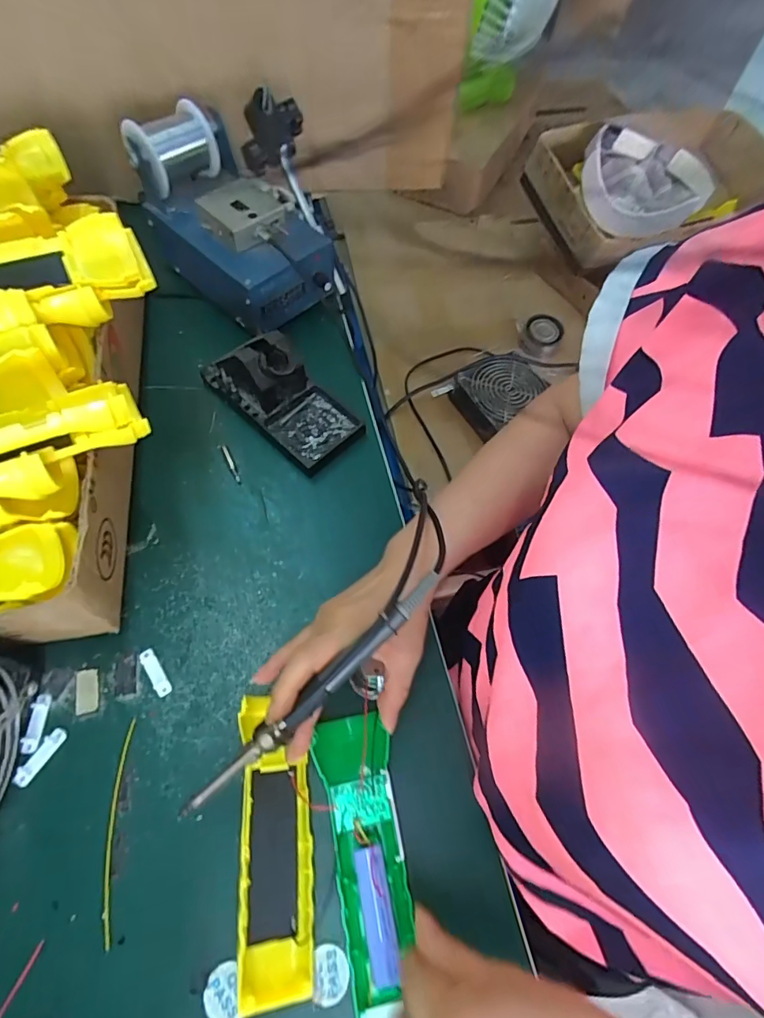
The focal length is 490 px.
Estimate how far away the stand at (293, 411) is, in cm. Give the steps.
Endpoints: (235, 348), (332, 458)
True size ≈ 13.5 cm
Size in pixels = sqrt((332 - 235)^2 + (458 - 348)^2) = 147 px
Depth = focal length * true size / size in pixels = 490 * 13.5 / 147 = 45.0 cm
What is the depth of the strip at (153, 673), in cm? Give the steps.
Endpoints: (143, 651), (167, 696)
True size ≈ 3.8 cm
Size in pixels = sqrt((167 - 143)^2 + (696 - 651)^2) = 51 px
Depth = focal length * true size / size in pixels = 490 * 3.8 / 51 = 36.5 cm
